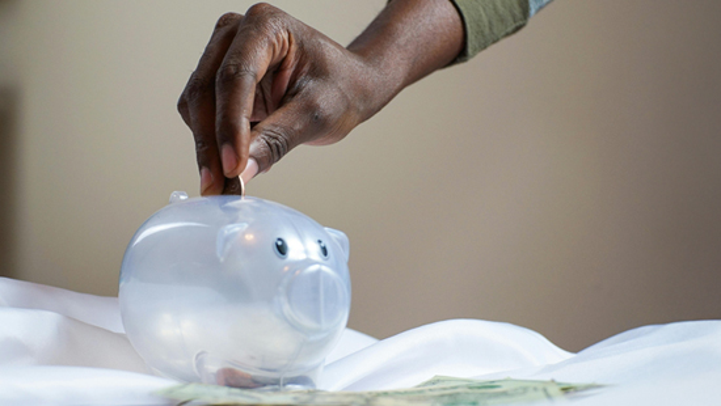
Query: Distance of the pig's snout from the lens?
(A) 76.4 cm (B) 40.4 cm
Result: (B)
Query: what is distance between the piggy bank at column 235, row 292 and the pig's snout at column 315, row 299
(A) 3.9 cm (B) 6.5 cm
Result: (A)
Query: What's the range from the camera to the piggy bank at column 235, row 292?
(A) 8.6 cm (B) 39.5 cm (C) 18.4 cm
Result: (B)
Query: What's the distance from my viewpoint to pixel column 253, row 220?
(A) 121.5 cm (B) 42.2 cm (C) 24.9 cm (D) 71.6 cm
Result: (B)
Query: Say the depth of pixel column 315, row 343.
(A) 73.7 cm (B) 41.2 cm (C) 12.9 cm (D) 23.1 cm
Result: (B)
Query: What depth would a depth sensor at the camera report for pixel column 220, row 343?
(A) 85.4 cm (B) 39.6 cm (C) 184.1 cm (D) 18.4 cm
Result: (B)
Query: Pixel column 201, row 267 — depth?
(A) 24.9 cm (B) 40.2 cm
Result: (B)
